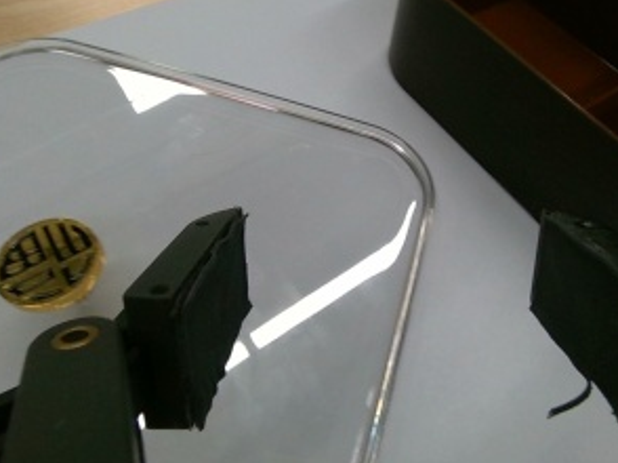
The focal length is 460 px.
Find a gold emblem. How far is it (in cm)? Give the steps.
Location: (47, 264)
Edge pixels: (48, 219), (48, 310)
Size in pixels = 310 − 219 = 91 px
True size ≈ 3.1 cm
Depth = focal length × true size ÷ size in pixels = 460 × 3.1 ÷ 91 = 15.7 cm
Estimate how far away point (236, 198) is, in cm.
21.3
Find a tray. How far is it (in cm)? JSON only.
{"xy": [539, 121], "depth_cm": 19.5}
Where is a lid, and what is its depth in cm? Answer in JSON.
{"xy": [223, 139], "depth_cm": 23.0}
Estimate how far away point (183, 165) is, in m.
0.22
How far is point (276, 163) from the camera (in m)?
0.23
